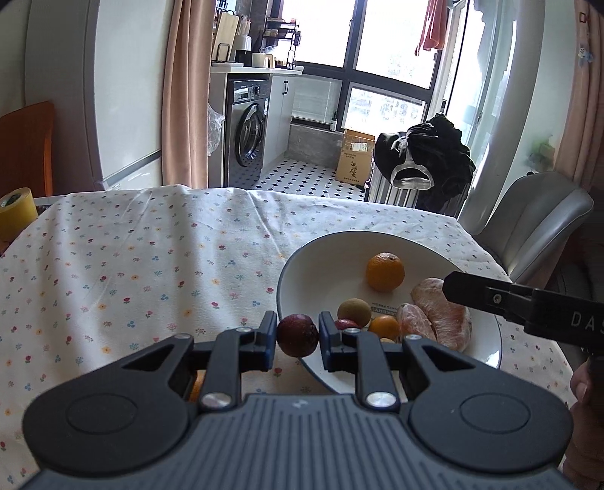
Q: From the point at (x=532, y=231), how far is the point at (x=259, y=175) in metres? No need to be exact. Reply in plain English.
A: Roughly 1.81 metres.
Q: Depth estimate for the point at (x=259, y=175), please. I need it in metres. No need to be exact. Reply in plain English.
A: The point at (x=259, y=175) sits about 2.06 metres away.
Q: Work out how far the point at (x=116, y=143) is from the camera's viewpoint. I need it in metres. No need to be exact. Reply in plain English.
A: I'd estimate 0.72 metres.
